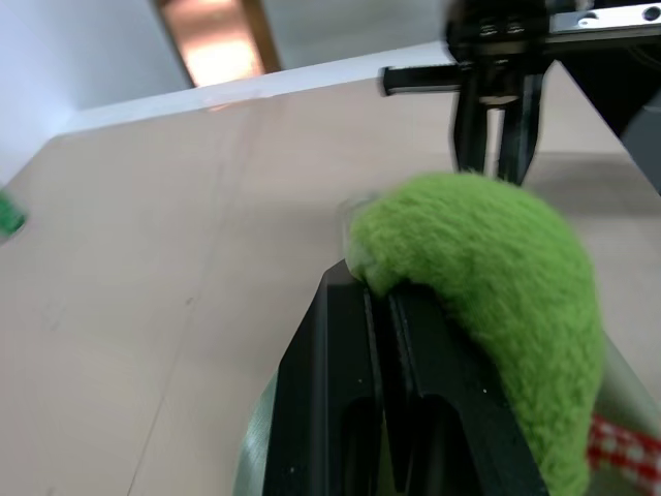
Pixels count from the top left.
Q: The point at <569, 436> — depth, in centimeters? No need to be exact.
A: 6
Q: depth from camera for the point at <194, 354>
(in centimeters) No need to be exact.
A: 31
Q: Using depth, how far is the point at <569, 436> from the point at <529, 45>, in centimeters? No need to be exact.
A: 17
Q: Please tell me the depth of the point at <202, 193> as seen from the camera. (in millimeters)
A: 462
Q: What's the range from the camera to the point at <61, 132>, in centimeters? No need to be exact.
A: 70
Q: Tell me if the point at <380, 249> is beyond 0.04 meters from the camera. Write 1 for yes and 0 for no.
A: 1
